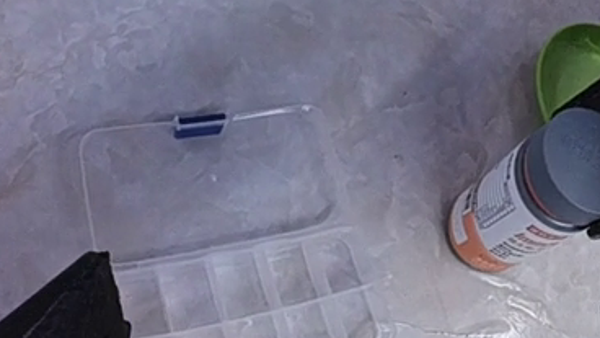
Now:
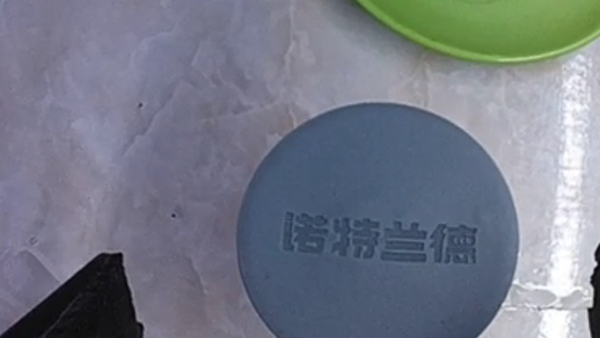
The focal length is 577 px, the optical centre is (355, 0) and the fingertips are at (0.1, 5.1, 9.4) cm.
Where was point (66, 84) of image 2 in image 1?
[366, 53]
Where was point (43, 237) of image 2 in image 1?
[308, 118]
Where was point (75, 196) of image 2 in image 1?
[342, 111]
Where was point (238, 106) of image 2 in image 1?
[456, 128]
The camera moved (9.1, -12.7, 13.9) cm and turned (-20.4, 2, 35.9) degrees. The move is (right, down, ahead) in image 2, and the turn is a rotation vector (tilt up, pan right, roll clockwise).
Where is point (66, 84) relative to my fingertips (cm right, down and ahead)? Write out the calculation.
Match in image 1: (366, 53)
Lens distortion: too large to triangulate
Depth ≈ 21.1 cm
Right of the camera ≈ -11.7 cm
Down from the camera ≈ 3.4 cm
Offset = (right, down, depth) - fingertips = (-11.7, 3.4, 21.1) - (0.1, 5.1, 9.4) = (-11.8, -1.7, 11.7) cm
Between the fingers? no
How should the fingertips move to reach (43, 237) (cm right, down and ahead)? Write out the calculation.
Match in image 1: (308, 118)
Lens distortion: too large to triangulate
Depth ≈ 18.6 cm
Right of the camera ≈ -12.0 cm
Down from the camera ≈ 9.1 cm
Offset = (right, down, depth) - fingertips = (-12.0, 9.1, 18.6) - (0.1, 5.1, 9.4) = (-12.1, 4.0, 9.2) cm
Between the fingers? no
